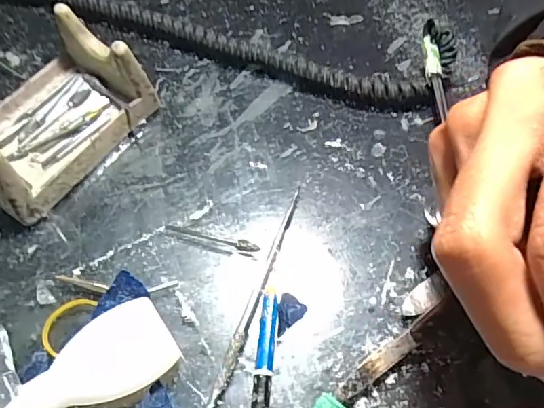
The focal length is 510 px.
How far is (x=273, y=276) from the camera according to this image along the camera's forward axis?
24.0cm

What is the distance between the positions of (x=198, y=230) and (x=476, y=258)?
0.167m

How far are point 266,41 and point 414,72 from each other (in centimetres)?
9.1

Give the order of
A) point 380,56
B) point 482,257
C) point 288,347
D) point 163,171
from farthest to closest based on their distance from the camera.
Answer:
point 380,56 > point 163,171 > point 288,347 > point 482,257

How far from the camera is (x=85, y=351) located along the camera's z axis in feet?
0.690

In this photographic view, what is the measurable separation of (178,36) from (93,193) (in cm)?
11.1

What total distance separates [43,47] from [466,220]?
288 mm

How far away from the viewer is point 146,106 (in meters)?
0.285

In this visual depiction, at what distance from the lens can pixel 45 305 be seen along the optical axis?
0.234 m

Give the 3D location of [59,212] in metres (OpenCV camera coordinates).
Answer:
(-0.109, 0.005, 0.259)

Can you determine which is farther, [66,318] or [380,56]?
[380,56]

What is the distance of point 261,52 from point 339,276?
0.461 feet

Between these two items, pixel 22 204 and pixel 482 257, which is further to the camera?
pixel 22 204

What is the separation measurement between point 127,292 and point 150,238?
0.031m

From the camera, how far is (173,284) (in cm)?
24.0

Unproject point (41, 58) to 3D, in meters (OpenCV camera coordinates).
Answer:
(-0.137, -0.086, 0.310)

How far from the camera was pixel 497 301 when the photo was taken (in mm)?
111

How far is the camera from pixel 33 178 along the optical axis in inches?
10.25

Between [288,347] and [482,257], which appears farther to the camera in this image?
[288,347]

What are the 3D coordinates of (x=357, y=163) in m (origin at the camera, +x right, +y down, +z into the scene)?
(0.046, -0.021, 0.278)

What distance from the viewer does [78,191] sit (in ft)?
0.876

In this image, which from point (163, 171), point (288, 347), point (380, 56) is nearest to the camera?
point (288, 347)

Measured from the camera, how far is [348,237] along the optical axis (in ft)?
0.848
